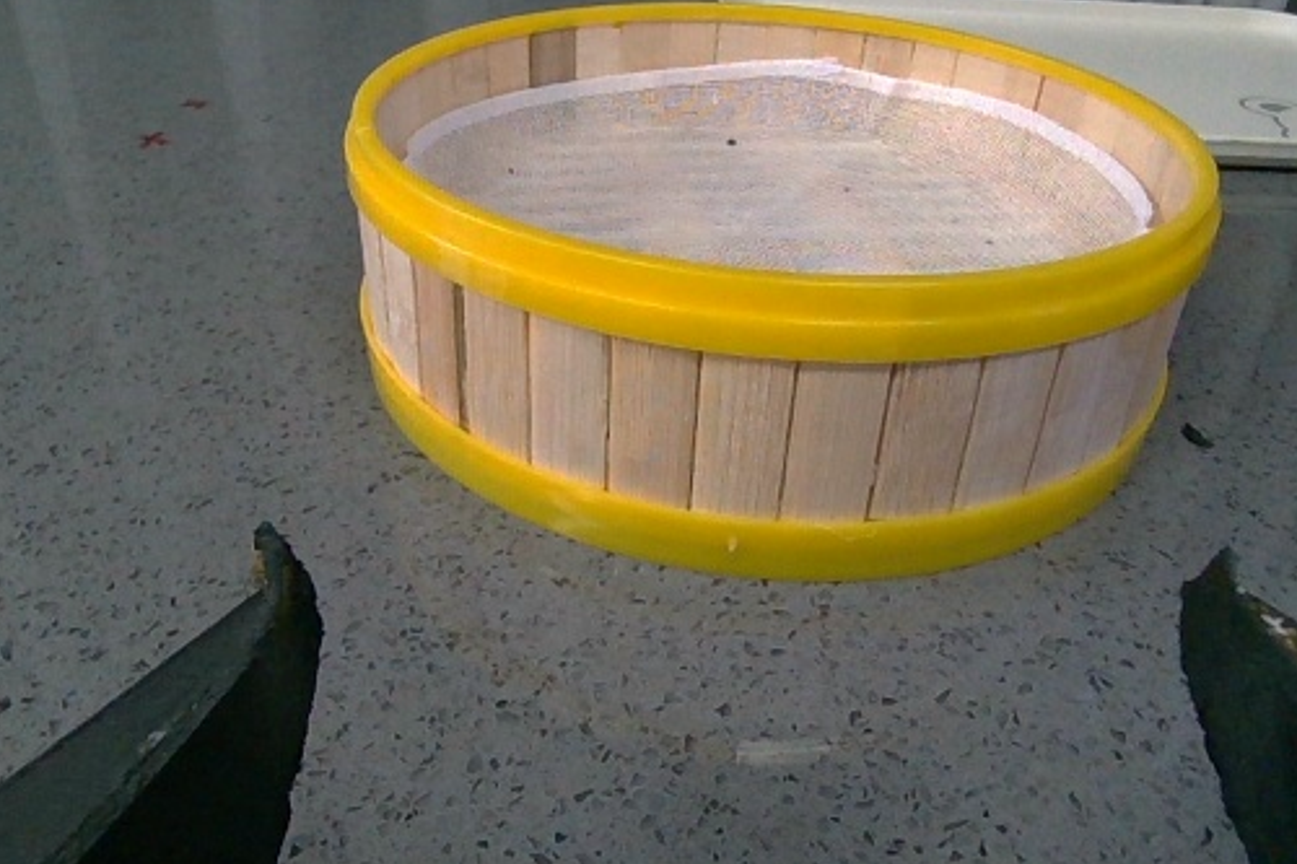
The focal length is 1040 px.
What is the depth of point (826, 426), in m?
0.192
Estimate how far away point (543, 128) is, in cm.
34.1
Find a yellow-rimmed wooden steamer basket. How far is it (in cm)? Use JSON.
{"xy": [756, 419], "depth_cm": 19.2}
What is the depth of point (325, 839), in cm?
15.8
